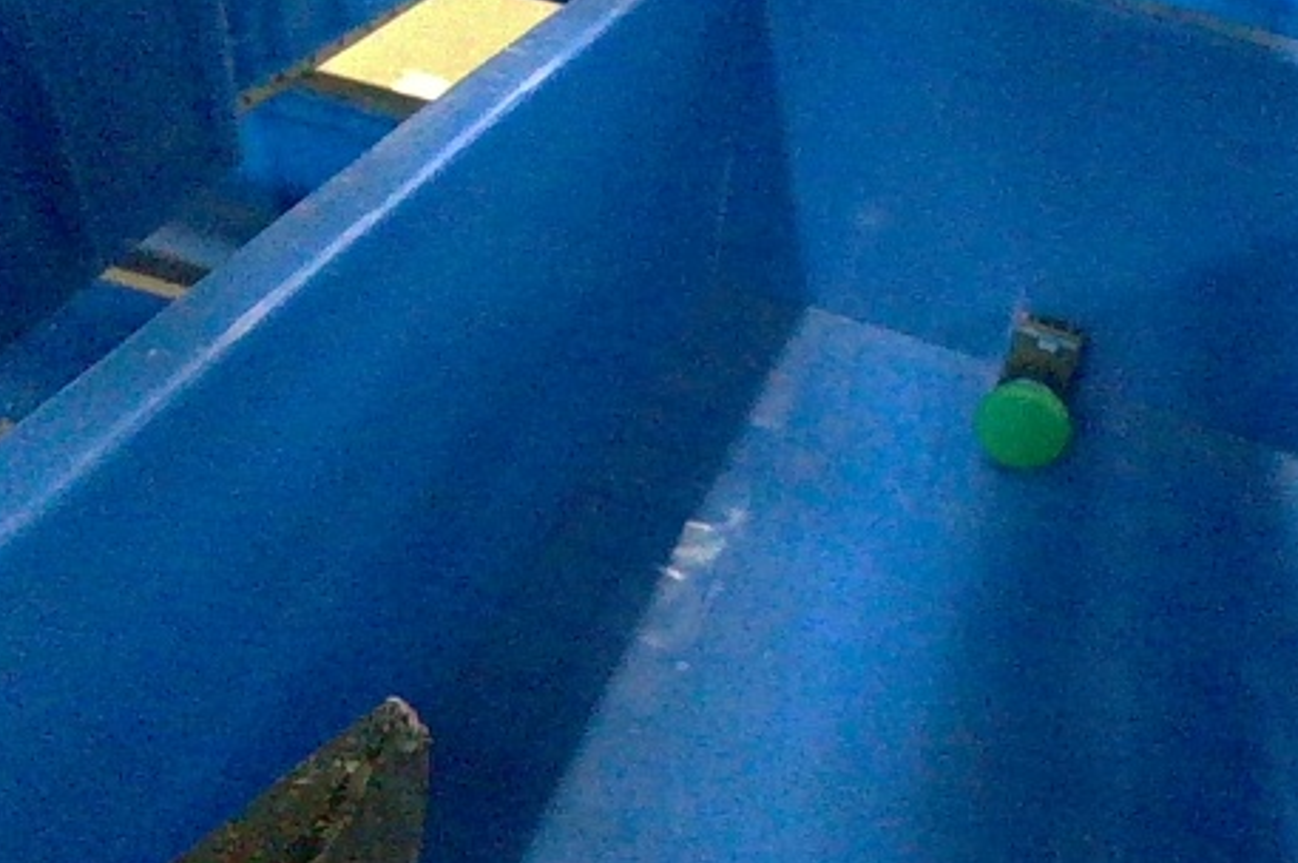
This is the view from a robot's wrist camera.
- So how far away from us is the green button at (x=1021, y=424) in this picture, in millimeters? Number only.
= 454
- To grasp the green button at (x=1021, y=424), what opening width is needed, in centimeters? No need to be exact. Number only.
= 4
